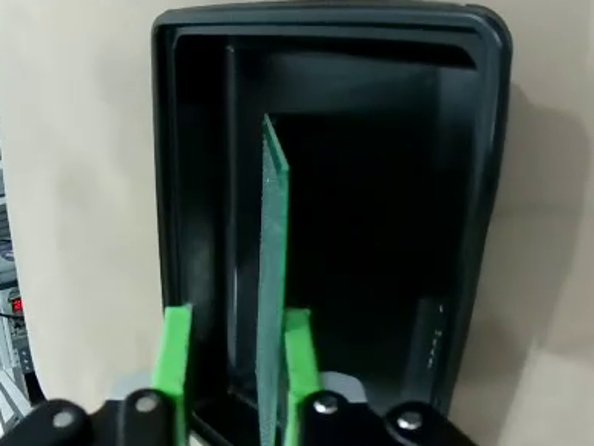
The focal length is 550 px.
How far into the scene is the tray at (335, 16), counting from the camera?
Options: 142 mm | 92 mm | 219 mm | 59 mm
142 mm
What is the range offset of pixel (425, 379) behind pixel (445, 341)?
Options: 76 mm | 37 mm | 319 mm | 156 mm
37 mm
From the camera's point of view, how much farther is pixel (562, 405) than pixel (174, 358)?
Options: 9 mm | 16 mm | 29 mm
29 mm
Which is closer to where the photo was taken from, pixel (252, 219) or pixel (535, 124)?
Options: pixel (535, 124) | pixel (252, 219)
pixel (535, 124)
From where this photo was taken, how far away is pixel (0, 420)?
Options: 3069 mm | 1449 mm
1449 mm
